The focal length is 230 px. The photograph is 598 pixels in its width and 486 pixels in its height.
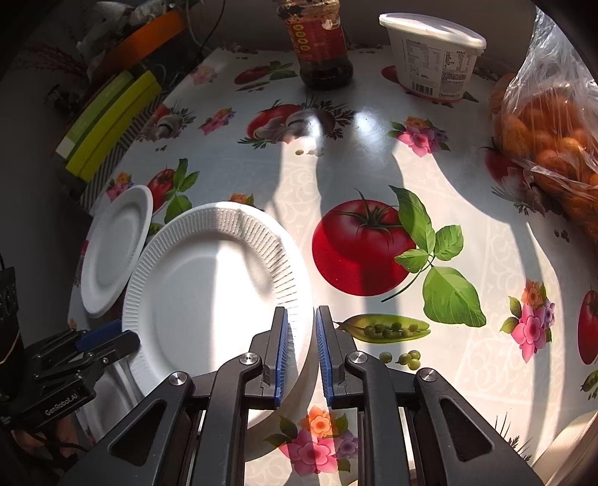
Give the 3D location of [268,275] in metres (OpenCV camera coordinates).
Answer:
(-0.019, 0.014, 0.149)

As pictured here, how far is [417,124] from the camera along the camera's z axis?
17.0 centimetres

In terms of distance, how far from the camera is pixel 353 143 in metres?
0.178

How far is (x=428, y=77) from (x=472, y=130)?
7.1 centimetres

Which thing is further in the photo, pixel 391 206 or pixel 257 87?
pixel 257 87

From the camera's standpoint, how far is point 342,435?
0.106m

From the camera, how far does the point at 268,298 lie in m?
0.146

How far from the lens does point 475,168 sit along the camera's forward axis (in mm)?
140

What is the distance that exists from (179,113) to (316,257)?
1.137 feet

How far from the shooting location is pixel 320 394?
120 mm

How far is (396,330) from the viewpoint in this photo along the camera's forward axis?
0.122 m

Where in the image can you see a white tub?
(433,52)

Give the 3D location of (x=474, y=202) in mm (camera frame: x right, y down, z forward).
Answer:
(132, -39, 132)

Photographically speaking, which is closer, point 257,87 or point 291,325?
point 291,325

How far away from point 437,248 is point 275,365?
0.121 meters

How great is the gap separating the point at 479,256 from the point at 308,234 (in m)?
0.122

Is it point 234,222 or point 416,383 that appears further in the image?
point 234,222

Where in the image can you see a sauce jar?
(317, 41)

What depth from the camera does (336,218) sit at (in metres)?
0.157
